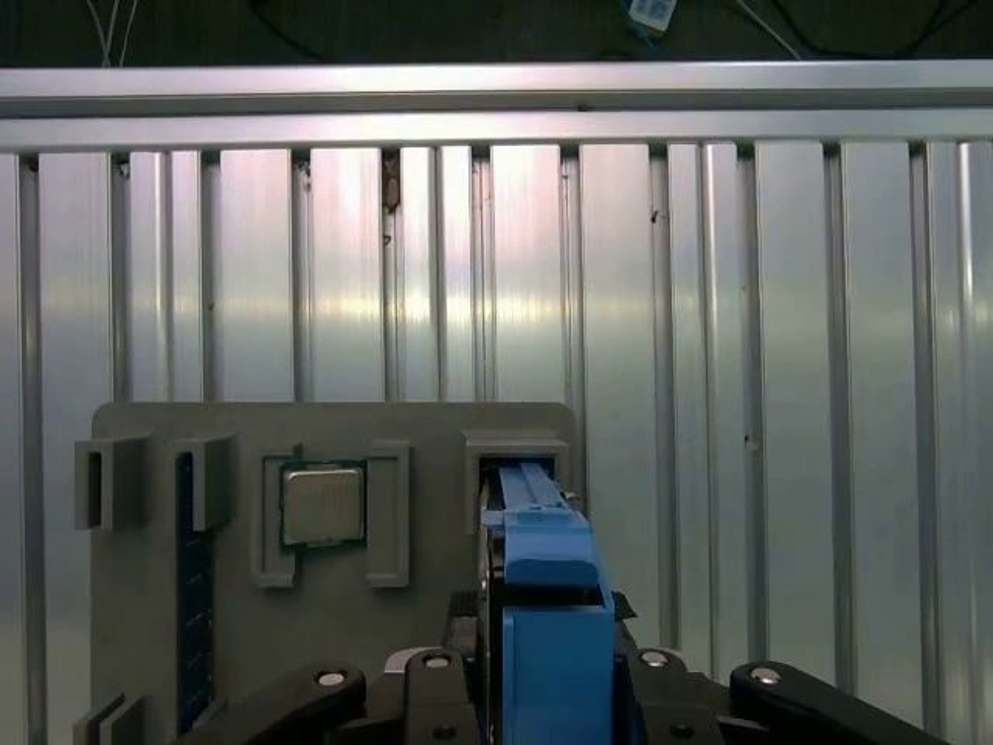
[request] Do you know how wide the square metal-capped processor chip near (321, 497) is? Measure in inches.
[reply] about 1.3 inches
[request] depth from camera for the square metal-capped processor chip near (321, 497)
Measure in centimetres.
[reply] about 25.4 centimetres
